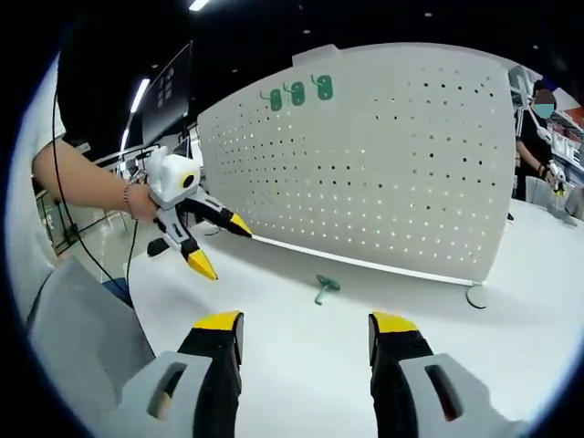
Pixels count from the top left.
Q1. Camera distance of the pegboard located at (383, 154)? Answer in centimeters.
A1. 25.1 centimeters from the camera.

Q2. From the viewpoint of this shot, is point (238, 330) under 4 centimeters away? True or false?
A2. False

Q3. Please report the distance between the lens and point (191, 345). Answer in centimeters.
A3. 6.2 centimeters, roughly.

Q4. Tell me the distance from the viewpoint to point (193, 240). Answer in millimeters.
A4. 242 millimeters from the camera.

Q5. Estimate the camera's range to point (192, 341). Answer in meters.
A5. Roughly 0.065 meters from the viewpoint.

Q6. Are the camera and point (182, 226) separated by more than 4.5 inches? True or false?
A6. True

